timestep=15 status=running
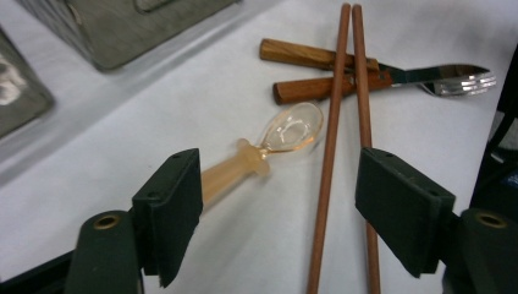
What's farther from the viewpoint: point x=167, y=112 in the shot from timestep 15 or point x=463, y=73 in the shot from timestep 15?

Point x=463, y=73 in the shot from timestep 15

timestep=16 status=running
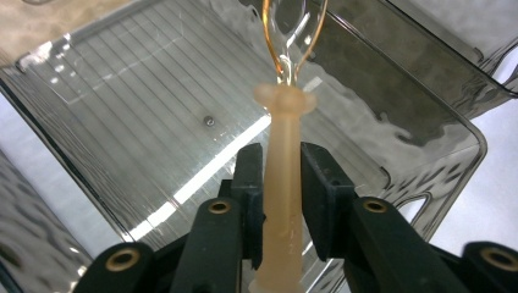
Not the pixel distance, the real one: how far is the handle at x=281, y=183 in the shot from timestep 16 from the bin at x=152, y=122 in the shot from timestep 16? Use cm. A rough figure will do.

13 cm

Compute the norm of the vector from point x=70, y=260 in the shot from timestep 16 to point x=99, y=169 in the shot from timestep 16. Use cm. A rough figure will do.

6 cm

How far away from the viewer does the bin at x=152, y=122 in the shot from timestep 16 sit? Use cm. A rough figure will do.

19 cm

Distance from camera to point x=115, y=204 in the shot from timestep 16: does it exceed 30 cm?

No

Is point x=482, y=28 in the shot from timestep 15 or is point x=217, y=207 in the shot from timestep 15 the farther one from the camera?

Point x=482, y=28 in the shot from timestep 15

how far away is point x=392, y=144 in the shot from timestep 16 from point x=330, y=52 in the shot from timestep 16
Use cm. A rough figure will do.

8 cm

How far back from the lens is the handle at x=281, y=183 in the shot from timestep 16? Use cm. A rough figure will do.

9 cm

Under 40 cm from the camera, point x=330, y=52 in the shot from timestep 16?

Yes

